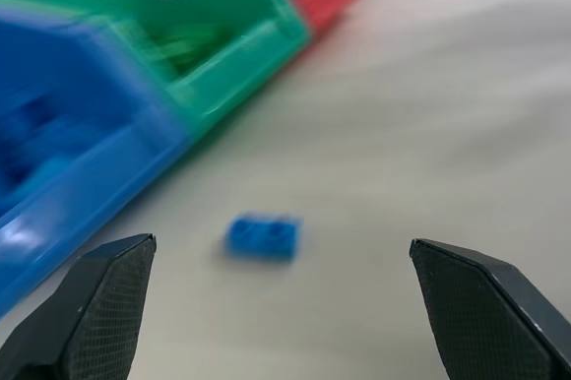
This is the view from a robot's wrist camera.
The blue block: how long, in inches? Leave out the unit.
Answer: 1.3
